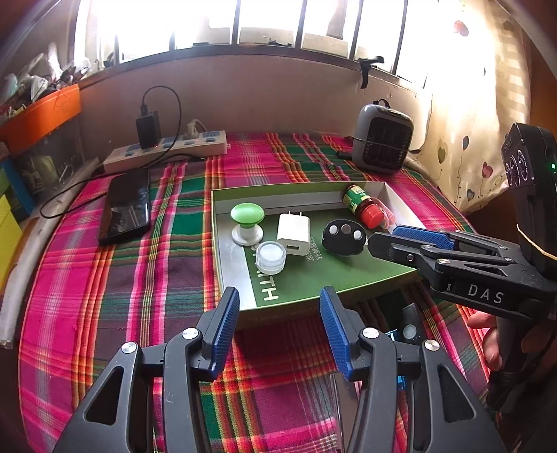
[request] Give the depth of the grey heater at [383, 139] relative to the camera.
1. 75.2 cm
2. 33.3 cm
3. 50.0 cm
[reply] 2
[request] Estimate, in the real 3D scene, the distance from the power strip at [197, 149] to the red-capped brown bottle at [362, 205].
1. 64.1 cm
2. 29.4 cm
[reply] 2
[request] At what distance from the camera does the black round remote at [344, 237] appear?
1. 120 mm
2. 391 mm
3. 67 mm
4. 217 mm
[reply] 4
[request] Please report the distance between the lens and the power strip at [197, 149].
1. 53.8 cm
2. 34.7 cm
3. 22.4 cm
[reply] 2
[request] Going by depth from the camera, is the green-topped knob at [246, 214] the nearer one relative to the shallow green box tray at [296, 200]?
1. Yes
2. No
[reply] 1
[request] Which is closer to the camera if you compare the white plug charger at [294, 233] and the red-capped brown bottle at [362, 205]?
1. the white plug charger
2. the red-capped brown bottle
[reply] 1
